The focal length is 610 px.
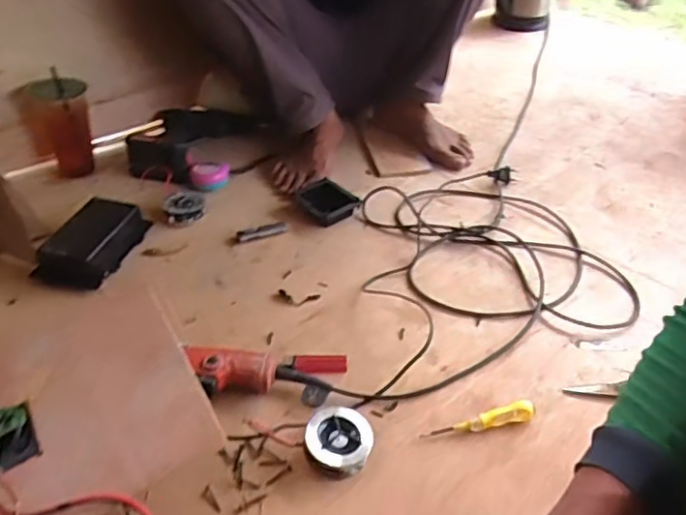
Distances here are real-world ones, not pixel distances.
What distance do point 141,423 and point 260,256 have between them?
1.197ft

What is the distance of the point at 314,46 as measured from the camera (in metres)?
1.121

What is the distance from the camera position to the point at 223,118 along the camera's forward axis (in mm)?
1213

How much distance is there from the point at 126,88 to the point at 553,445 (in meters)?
0.956

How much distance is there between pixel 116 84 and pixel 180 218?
341mm

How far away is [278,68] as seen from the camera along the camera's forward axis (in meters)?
1.022

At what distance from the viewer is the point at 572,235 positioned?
3.240ft

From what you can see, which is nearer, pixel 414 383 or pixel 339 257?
pixel 414 383

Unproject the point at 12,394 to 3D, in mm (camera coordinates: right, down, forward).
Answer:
(-342, 142, 648)

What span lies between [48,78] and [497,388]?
83.1 centimetres

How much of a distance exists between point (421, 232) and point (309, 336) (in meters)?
0.292

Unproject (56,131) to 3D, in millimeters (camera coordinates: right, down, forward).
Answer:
(-474, -210, 1035)

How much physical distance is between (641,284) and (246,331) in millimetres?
591

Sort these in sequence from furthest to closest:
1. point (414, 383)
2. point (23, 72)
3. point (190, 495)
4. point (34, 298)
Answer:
point (23, 72) → point (34, 298) → point (414, 383) → point (190, 495)

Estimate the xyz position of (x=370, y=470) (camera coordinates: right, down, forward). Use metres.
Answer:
(0.029, 0.226, 0.641)

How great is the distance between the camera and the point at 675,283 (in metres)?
0.889

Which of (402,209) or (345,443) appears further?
(402,209)

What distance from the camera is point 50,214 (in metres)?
1.066

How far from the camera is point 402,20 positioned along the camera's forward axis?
1.208 m

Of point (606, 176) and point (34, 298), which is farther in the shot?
point (606, 176)

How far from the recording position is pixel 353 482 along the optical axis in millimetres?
633

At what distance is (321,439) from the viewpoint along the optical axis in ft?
2.110

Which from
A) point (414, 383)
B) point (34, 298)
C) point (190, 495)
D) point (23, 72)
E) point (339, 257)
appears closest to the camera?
point (190, 495)
